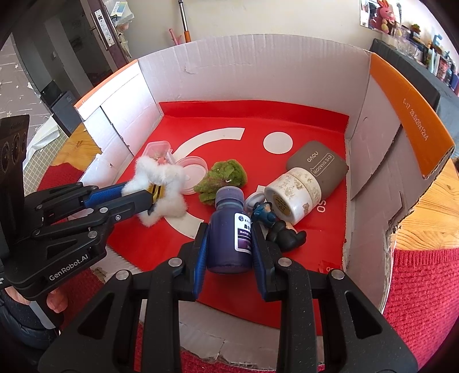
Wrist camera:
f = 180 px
Of the box at <337, 93> and the white jar at <294, 193>, the more distant from the viewpoint is the box.
The vector from the box at <337, 93> to the white jar at <294, 193> has a length of 120 millimeters.
The width of the white jar at <294, 193> is 39 millimeters.
